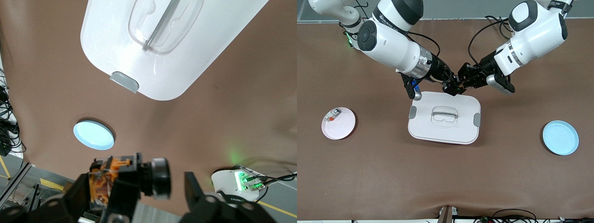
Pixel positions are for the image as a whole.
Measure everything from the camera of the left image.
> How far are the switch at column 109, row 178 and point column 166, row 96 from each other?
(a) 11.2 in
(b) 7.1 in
a
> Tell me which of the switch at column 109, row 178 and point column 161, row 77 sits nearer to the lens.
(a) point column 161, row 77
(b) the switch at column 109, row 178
b
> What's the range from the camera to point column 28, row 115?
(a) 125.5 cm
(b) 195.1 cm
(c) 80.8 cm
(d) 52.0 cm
c
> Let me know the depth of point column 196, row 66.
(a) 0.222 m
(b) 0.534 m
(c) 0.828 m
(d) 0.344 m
d
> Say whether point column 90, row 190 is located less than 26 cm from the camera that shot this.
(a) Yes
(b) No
a
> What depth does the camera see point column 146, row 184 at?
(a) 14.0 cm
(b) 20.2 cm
a
